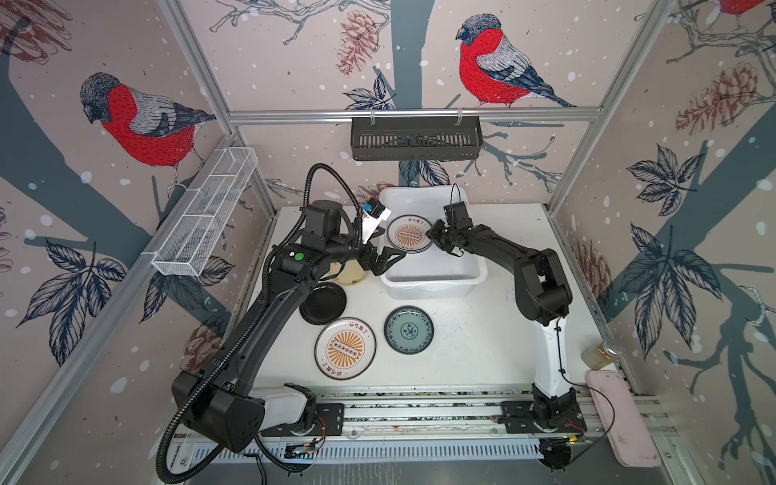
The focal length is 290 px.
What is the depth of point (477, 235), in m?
0.760
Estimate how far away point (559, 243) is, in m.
1.119
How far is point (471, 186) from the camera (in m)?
1.204
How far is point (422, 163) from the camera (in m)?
1.127
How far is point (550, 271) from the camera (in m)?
0.592
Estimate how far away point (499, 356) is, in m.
0.860
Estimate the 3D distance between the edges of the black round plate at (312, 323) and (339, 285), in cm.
14.1
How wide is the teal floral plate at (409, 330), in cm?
15.3
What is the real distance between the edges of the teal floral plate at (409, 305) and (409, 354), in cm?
14.7
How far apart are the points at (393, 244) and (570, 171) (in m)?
0.722
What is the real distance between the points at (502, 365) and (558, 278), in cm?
37.9
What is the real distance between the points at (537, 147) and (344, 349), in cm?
95.8
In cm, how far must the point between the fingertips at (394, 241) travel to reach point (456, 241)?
20.0
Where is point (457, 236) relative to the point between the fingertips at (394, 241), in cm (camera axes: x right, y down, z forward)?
17.2, -1.2, 10.1
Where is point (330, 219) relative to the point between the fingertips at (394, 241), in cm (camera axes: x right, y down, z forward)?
-12.0, -4.6, -15.4
